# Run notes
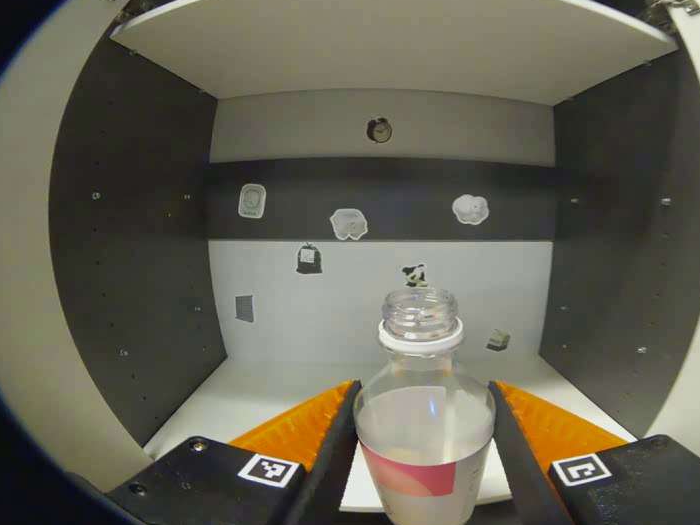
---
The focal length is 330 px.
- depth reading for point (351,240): 16 inches
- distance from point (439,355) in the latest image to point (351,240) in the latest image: 13 inches
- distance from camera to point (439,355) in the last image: 4 inches
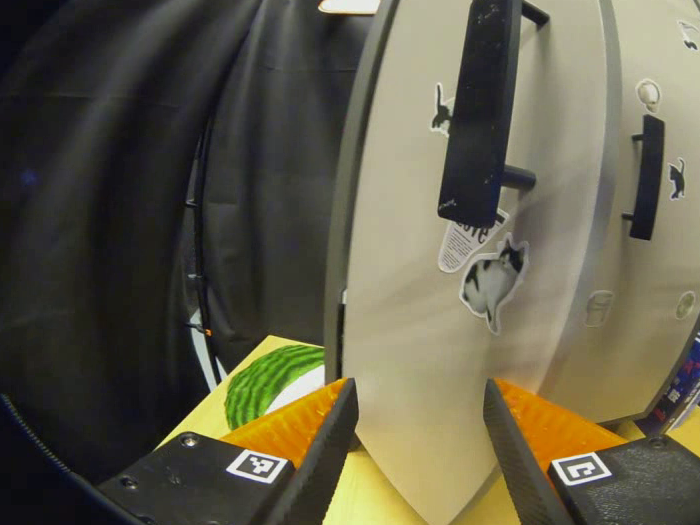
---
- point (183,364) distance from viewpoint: 27 inches
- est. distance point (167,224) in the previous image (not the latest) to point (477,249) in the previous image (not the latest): 15 inches
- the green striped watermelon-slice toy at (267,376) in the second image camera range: 18 inches
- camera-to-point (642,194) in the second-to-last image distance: 8 inches
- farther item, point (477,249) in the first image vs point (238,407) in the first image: point (477,249) in the first image
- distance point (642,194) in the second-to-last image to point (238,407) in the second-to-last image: 20 inches
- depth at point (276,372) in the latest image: 18 inches
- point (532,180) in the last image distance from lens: 4 inches
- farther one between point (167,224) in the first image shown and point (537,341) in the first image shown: point (537,341) in the first image shown
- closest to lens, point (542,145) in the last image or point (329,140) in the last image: point (542,145) in the last image
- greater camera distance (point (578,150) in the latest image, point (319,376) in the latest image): point (319,376) in the latest image
